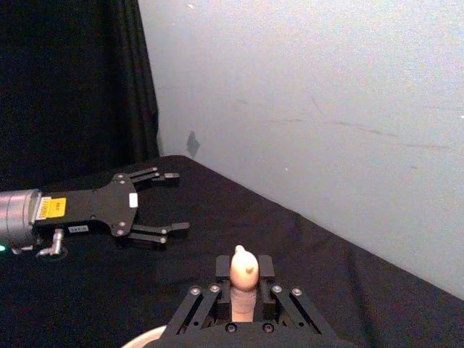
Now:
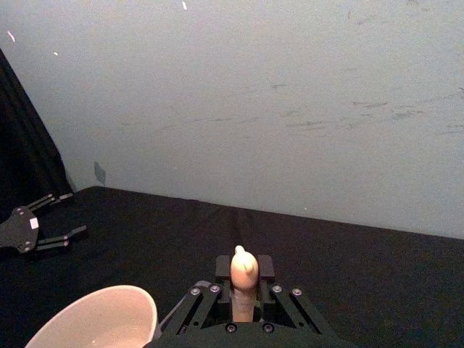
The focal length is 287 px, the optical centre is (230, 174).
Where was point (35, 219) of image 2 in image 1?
[135, 195]
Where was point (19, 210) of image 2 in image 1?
[120, 177]
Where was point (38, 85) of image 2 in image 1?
[159, 36]
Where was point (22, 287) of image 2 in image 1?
[96, 250]
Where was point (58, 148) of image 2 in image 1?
[159, 106]
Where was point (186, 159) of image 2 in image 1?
[305, 164]
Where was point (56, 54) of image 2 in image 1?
[191, 6]
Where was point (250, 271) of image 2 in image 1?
moved
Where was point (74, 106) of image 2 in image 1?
[190, 68]
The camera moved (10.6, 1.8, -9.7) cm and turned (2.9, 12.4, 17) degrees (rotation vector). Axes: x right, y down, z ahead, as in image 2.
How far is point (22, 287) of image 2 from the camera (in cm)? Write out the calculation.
Match in image 1: (96, 250)
Lens distortion: small
Without the rotation = (96, 250) rotated by (-2.9, -12.4, -17) degrees = (44, 328)
Parallax in y = 328 - 287 = 41 px
Pixels from centre = 328 - 174 = 154 px
Depth = (focal length * move down - pixels from centre * move ahead) / parallax = (287 * 1.8 - 154 * (-9.7)) / 41 = (516.6 - (-1493.8)) / 41 = 2010.4 / 41 = 49.0 cm
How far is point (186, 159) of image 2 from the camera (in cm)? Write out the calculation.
Match in image 1: (305, 164)
Lens distortion: small
Without the rotation = (305, 164) rotated by (-2.9, -12.4, -17) degrees = (238, 167)
Parallax in x = 238 - 186 = 52 px
Pixels from centre = 238 - 230 = 8 px
Depth = (focal length * move right - pixels from centre * move ahead) / parallax = (287 * 10.6 - 8 * (-9.7)) / 52 = (3042.2 - (-77.6)) / 52 = 3119.8 / 52 = 60.0 cm
